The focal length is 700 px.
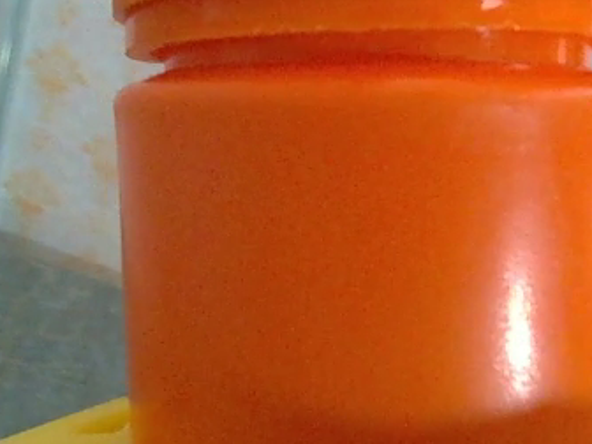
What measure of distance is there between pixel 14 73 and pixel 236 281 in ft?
2.235

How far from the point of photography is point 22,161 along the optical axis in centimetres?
70.0

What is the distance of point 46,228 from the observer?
71.8 centimetres

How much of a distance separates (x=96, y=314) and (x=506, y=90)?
1.923ft

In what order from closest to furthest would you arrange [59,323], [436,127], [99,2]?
1. [436,127]
2. [59,323]
3. [99,2]

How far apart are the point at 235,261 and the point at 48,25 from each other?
0.662 metres

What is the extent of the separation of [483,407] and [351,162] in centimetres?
2.1

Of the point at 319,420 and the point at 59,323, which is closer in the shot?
the point at 319,420

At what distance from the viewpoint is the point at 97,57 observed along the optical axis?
650 millimetres

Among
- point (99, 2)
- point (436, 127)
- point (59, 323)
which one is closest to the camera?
point (436, 127)

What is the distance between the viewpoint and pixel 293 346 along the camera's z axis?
0.176 ft

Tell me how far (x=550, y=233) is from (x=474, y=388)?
13 millimetres

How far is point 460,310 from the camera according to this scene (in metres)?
0.051

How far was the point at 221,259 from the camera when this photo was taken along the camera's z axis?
0.055 metres

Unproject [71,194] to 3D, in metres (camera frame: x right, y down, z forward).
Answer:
(-0.215, -0.028, 0.700)

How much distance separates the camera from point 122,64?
0.647m

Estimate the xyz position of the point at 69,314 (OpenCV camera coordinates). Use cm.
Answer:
(-18.0, 7.3, 59.1)

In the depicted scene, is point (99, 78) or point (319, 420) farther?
point (99, 78)

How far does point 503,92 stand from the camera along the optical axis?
4.9cm

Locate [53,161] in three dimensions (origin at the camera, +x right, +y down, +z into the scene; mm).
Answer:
(-230, -60, 693)

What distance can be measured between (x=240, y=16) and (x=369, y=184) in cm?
1.6

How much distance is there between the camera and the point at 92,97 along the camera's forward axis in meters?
0.664

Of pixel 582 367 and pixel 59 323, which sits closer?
pixel 582 367
